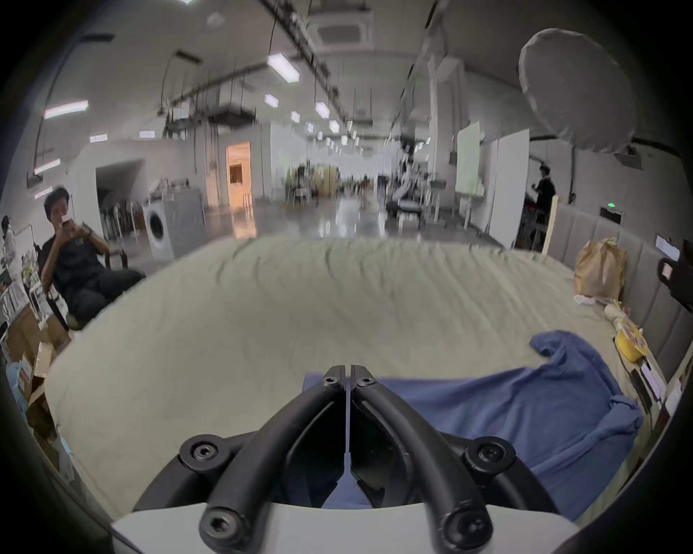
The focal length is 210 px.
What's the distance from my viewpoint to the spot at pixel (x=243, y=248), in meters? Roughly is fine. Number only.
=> 0.81
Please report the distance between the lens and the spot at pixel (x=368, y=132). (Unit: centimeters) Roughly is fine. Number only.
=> 598
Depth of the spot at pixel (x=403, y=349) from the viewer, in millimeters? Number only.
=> 335
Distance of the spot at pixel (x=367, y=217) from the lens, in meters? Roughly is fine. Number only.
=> 4.15
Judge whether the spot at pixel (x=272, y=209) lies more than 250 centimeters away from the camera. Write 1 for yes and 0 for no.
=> 1
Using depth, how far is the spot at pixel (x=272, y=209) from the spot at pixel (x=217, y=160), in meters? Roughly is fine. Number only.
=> 3.48
